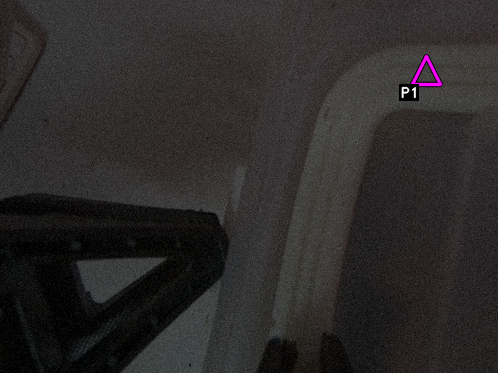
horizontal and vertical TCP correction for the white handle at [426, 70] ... Right 3.7 centimeters, up 6.6 centimeters.
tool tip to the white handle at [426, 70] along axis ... 3.4 centimeters.
